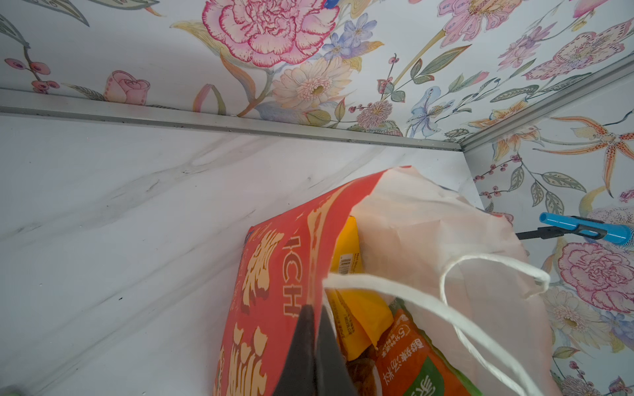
required lateral move for the yellow packet seen at 362,312: right
fingers to the yellow packet seen at 362,312 forward along the tool axis: 8 centimeters
